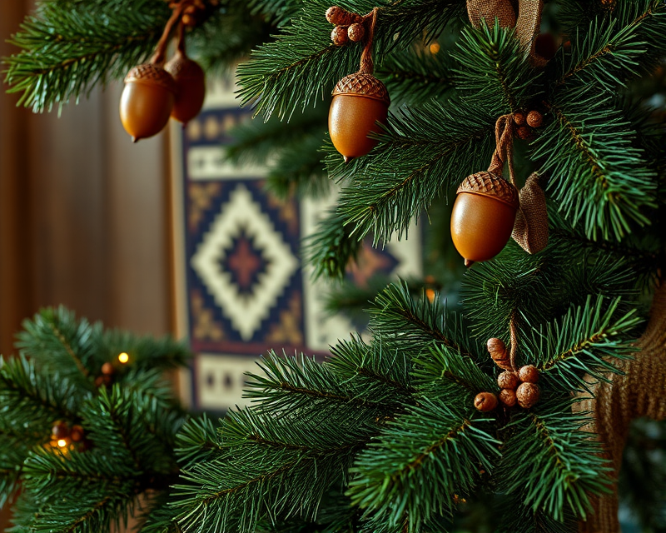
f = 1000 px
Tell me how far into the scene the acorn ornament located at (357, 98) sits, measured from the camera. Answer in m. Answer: 0.589 m.
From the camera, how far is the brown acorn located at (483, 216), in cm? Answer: 55.3 cm.
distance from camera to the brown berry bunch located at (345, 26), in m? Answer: 0.590 m.
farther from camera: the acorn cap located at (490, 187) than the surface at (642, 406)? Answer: No.
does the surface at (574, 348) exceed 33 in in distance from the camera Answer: No.
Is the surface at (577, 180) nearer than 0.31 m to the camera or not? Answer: No.
